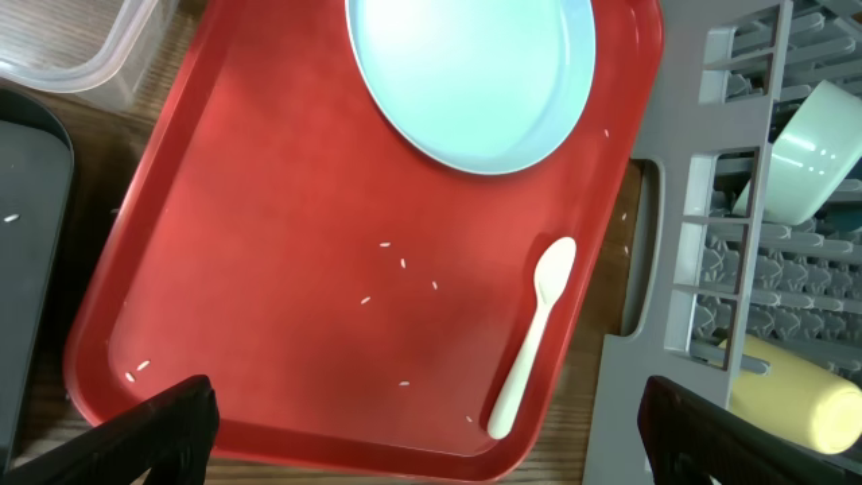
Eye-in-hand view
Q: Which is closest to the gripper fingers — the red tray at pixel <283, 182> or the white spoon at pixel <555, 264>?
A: the red tray
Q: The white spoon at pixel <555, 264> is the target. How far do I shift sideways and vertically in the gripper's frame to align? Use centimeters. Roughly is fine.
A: 9 centimetres right; 9 centimetres down
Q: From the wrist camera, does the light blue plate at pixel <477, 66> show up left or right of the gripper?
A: right
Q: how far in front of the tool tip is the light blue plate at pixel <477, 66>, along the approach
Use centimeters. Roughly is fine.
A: about 25 centimetres
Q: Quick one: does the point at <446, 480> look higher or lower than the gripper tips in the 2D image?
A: lower
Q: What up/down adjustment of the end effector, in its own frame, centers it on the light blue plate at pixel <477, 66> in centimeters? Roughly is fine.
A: 5 centimetres up
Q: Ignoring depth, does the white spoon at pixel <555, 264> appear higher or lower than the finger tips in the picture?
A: higher
